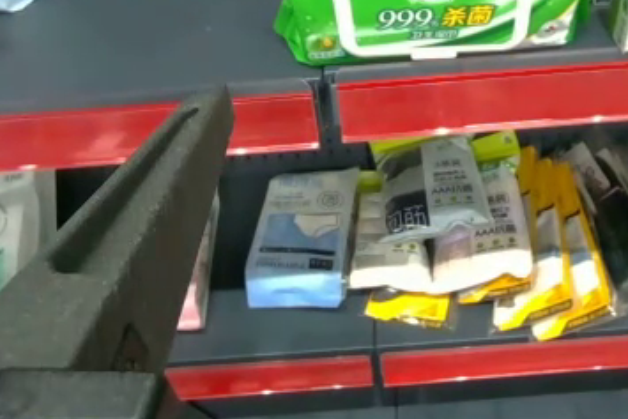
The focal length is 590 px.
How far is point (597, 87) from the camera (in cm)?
37.8
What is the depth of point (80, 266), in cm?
8.6
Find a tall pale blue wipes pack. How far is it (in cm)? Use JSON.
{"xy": [298, 251], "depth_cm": 72.6}
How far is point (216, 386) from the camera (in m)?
0.696
